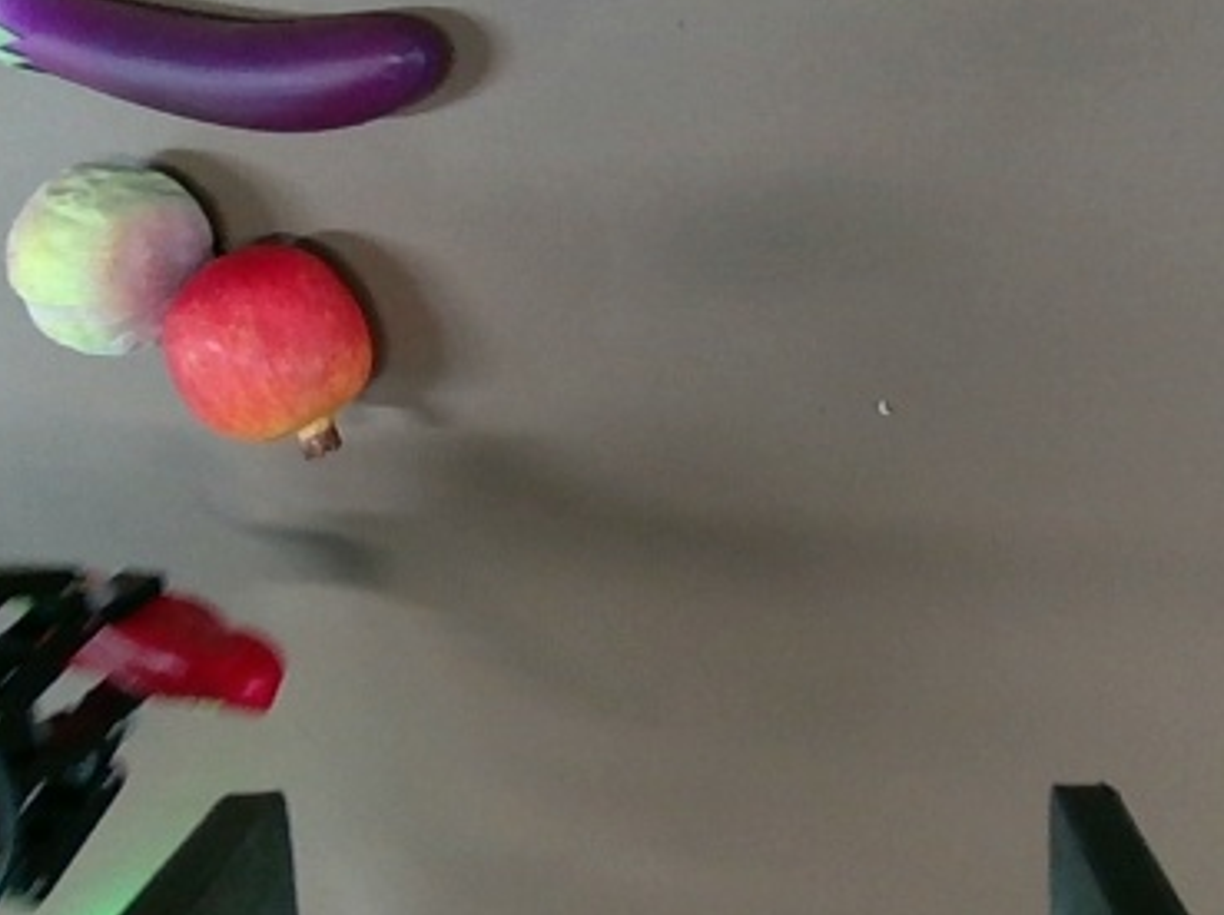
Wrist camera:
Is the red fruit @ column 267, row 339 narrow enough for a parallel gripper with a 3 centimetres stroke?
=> No.
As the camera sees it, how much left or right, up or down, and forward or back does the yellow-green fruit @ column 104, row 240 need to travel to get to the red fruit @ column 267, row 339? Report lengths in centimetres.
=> Right by 6.5 centimetres / down by 3.8 centimetres / back by 0.4 centimetres.
